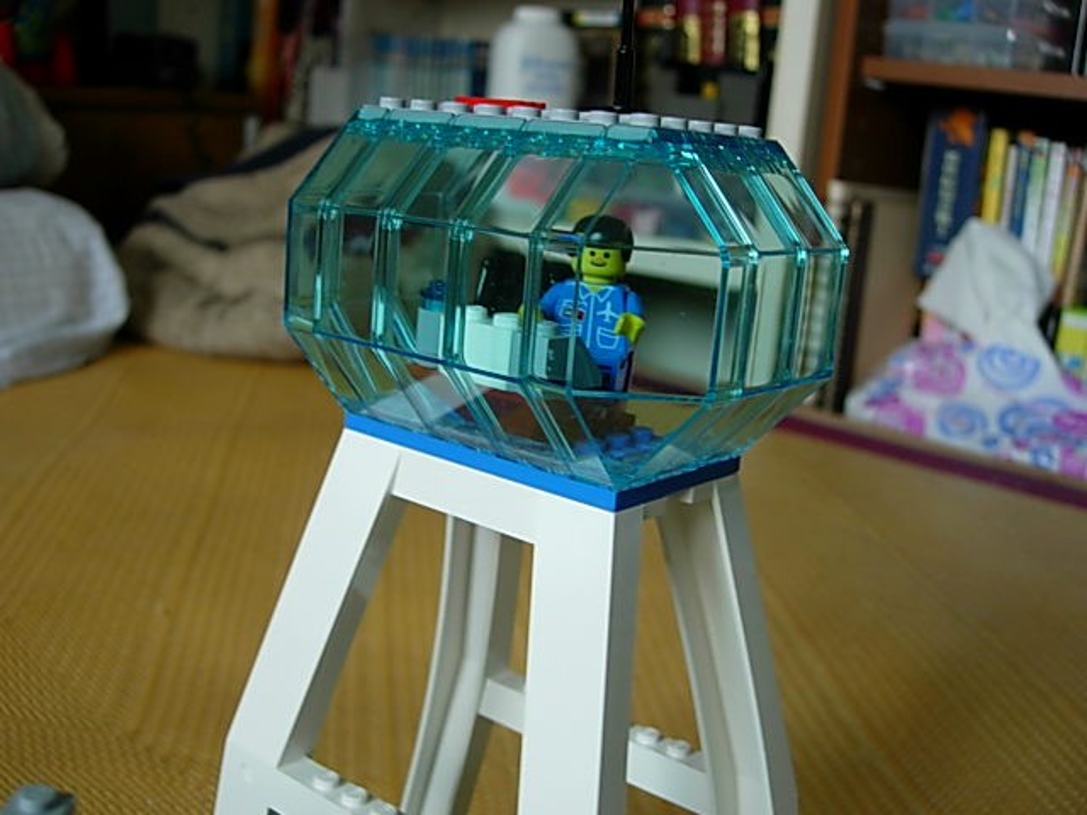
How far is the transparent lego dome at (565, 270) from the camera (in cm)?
21.4
